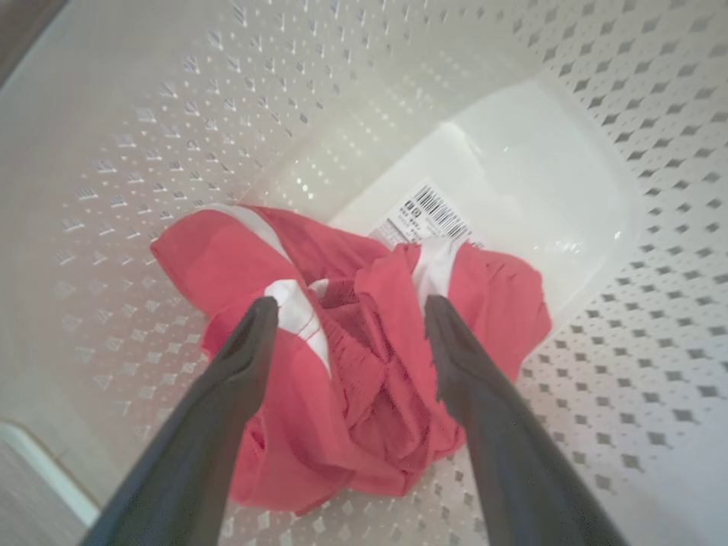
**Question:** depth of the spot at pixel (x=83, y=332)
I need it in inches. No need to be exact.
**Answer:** 6

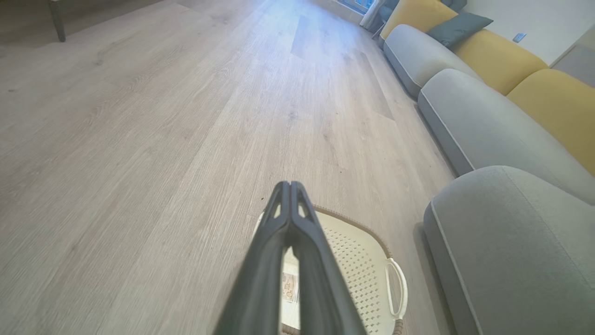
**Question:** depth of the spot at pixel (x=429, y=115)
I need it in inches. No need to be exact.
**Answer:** 61

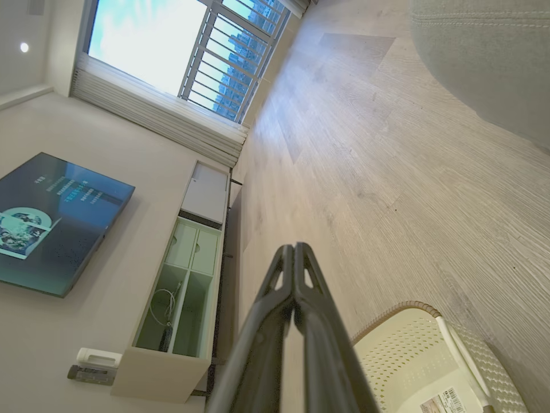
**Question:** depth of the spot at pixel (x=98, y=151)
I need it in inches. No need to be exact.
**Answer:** 120

